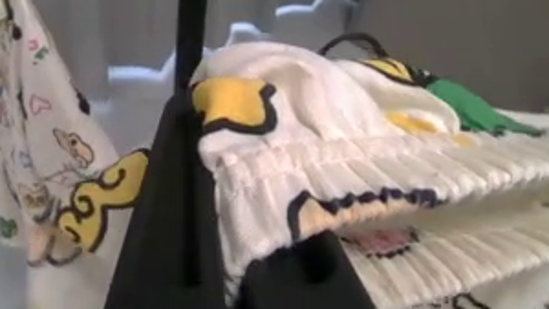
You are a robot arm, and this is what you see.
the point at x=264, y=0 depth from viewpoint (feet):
6.4
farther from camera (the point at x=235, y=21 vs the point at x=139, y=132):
point at x=235, y=21
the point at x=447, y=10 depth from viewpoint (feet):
5.8
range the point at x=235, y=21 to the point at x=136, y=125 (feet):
1.7
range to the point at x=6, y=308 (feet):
3.9
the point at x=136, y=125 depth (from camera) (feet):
5.4
